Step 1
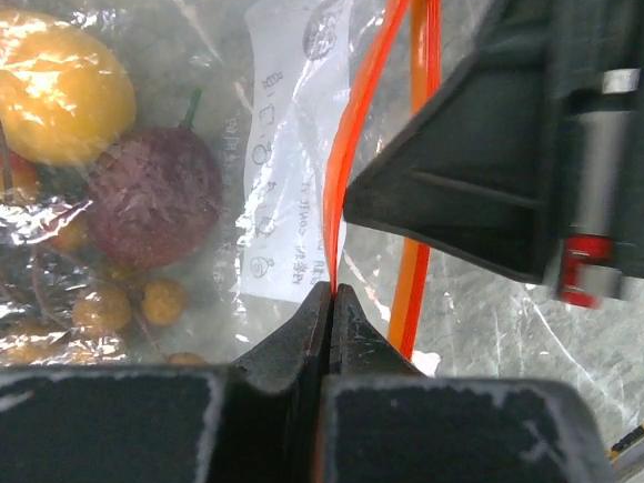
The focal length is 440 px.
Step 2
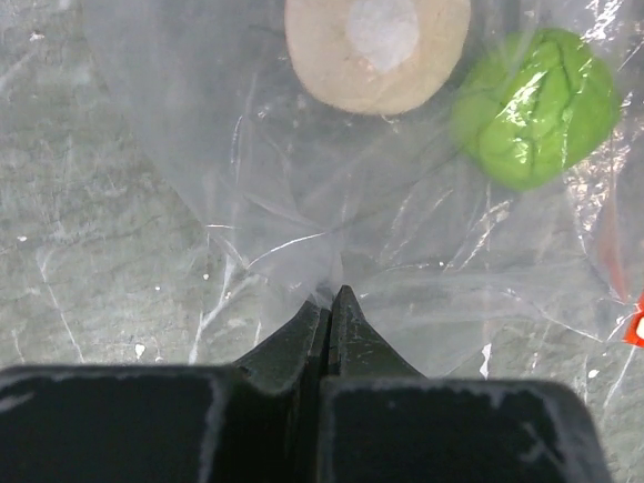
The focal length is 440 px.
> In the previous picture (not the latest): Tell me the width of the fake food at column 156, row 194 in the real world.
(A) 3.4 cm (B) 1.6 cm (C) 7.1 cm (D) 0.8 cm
C
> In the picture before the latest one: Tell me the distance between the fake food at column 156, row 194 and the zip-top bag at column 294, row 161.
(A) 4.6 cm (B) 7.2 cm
B
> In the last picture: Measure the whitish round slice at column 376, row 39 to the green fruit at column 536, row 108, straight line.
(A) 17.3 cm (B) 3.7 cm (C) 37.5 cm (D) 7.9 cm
D
